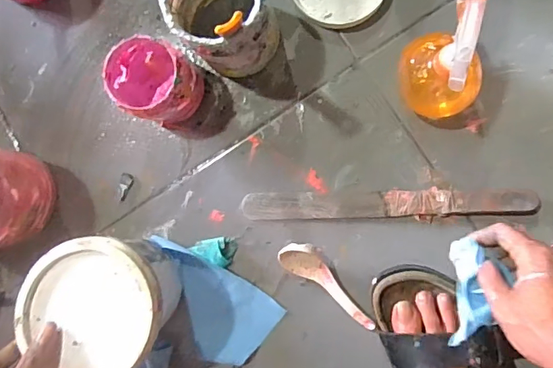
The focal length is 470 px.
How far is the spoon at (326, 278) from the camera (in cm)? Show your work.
Opposite edges: (278, 253), (377, 326)
Actual size across the line of sight: about 13.6 cm
Size in pixels = sqrt((377 - 278)^2 + (326 - 253)^2) = 123 px
Depth = focal length * actual size / size in pixels = 470 * 13.6 / 123 = 52.0 cm
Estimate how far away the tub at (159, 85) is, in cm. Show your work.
Opposite edges: (102, 80), (204, 80)
Actual size across the line of sight: about 11.4 cm
Size in pixels = 204 - 102 = 102 px
Depth = focal length * actual size / size in pixels = 470 * 11.4 / 102 = 52.5 cm
